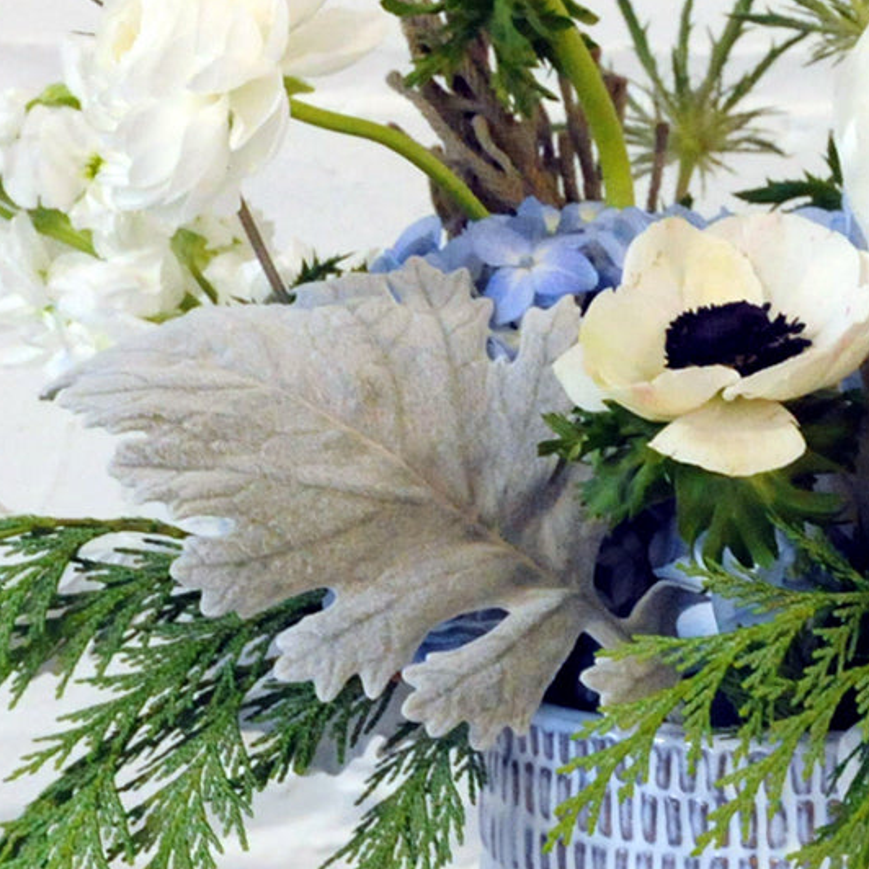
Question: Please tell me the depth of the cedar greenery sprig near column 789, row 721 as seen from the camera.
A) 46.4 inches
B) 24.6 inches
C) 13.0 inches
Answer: B)

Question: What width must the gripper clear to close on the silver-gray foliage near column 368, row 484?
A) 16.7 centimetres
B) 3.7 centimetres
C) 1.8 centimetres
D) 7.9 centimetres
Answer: D)

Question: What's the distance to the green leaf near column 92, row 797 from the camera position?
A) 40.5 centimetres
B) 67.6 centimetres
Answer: B)

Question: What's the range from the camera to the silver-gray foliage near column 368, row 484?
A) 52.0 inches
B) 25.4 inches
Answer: B)

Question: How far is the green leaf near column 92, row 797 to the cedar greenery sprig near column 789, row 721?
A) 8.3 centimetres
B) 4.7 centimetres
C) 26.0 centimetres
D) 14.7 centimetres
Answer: D)

